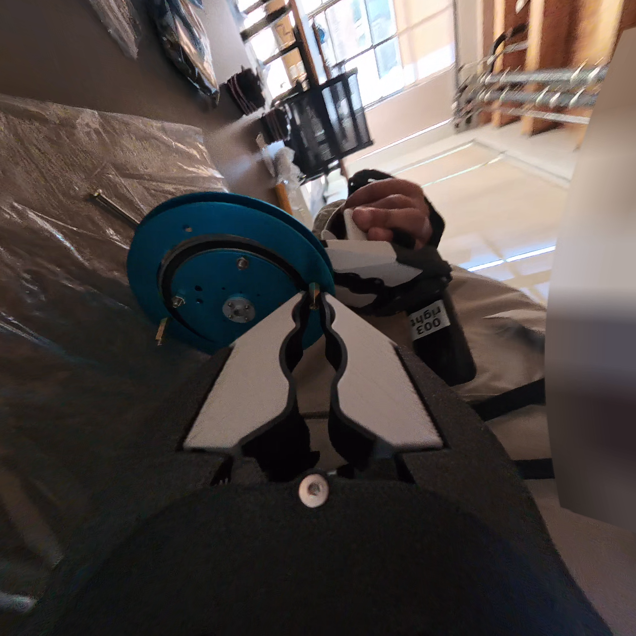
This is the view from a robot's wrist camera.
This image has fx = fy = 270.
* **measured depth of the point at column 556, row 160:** 3.05 m
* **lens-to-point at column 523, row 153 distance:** 3.49 m
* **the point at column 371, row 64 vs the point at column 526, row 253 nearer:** The point at column 526, row 253
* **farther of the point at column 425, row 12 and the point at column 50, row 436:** The point at column 425, row 12
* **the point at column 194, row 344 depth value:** 0.18 m
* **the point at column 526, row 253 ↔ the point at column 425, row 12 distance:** 4.66 m
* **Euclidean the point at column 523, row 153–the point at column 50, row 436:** 4.91 m
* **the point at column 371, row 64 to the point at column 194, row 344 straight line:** 6.32 m
